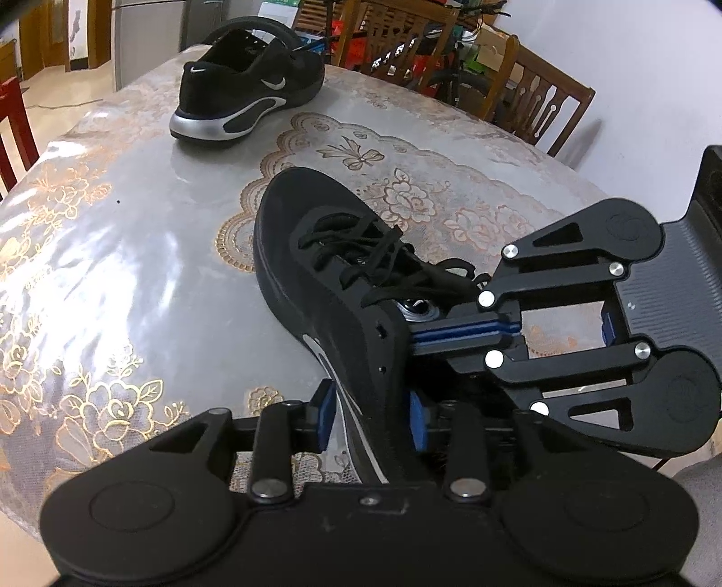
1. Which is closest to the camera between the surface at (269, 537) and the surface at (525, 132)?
surface at (269, 537)
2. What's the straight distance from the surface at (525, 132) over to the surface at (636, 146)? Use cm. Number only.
45.8
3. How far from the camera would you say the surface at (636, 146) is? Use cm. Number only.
80.7
